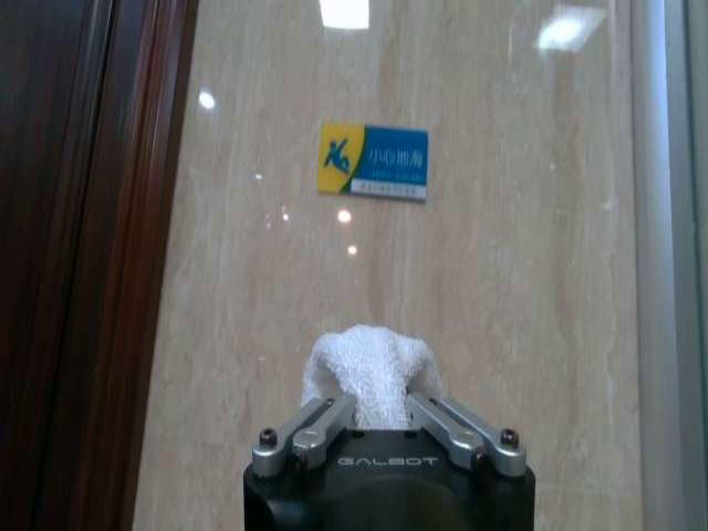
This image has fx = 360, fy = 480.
Quick one: depth of the blue wall sign at x=373, y=163, in millimeters? 392
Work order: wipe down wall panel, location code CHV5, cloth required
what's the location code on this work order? CHV5
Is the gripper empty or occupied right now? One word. Occupied
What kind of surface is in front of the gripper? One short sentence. It's a glossy beige stone-look wall with light streaks.
Please give distance of the blue wall sign at x=373, y=163 from the point at x=345, y=186. Give it in millimeters. 36
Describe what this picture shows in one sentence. A black and silver Galbot gripper holds a white cloth in front of a shiny beige wall with a small blue and yellow caution sign, next to dark wood trim.
